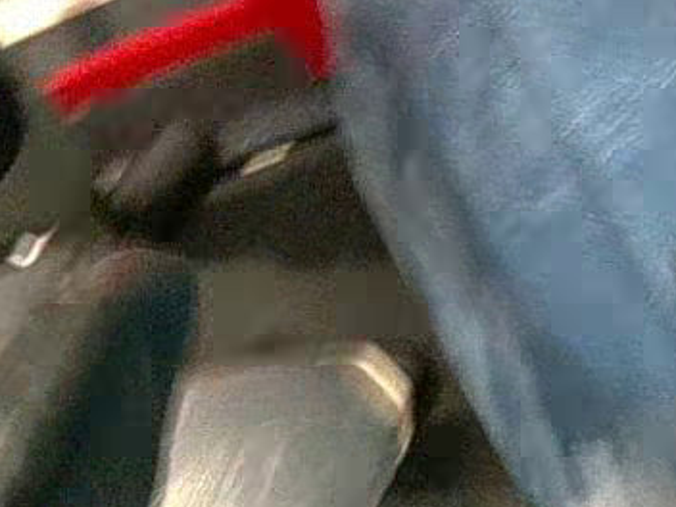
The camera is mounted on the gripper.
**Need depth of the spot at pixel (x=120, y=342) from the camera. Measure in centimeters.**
It's about 7.4 cm away.

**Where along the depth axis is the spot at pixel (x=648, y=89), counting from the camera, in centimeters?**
The camera is 13.6 cm from the spot at pixel (x=648, y=89).

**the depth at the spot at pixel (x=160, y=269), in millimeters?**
That's 89 mm.

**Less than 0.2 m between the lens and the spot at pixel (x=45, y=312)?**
yes

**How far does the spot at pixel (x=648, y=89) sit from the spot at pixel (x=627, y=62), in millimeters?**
Approximately 7 mm.

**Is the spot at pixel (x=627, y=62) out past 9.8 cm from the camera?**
yes

